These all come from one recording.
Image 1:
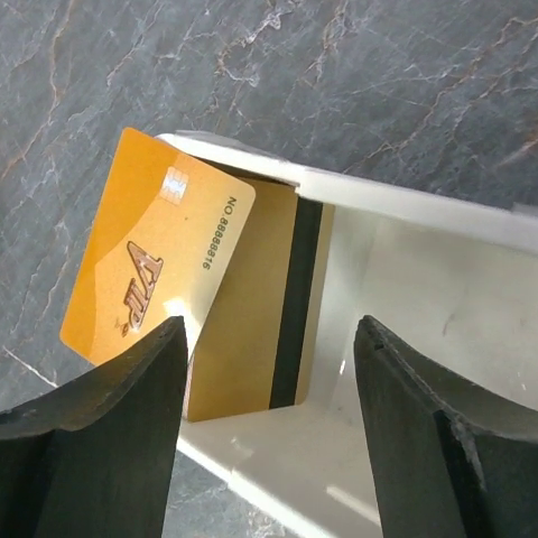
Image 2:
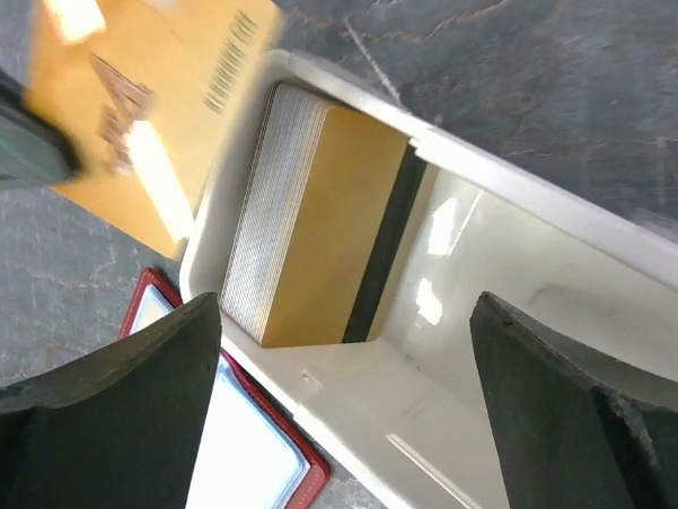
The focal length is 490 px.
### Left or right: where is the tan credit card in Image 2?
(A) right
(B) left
(B)

